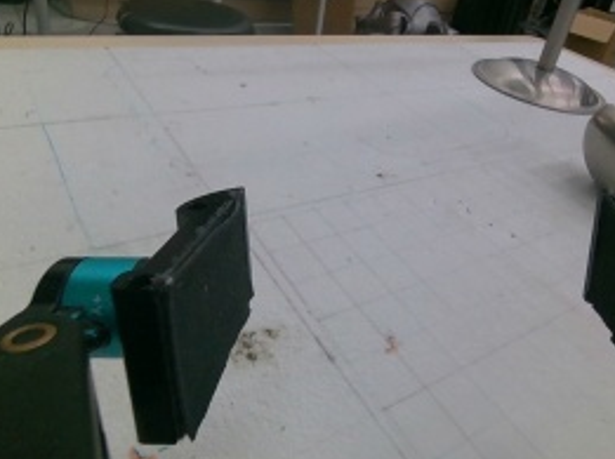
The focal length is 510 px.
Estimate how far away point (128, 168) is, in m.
0.282
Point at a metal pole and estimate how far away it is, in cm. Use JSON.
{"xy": [569, 5], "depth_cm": 51.7}
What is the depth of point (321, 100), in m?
0.413
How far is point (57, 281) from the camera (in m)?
0.078
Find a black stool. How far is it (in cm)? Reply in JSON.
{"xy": [149, 15], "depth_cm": 118.1}
